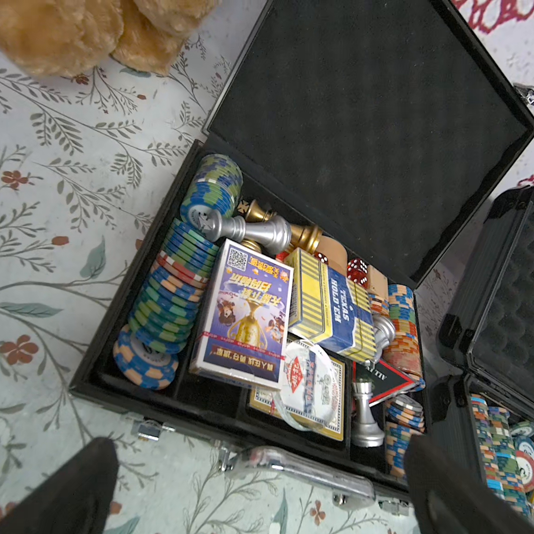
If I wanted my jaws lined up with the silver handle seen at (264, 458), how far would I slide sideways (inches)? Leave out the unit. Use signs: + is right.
-0.1

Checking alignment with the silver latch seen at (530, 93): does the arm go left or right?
right

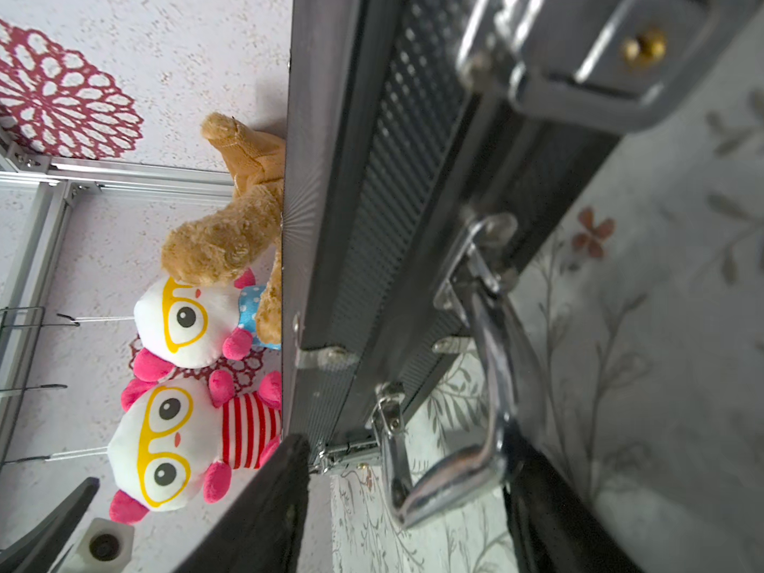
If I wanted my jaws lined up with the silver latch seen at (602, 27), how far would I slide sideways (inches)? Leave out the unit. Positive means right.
+1.0

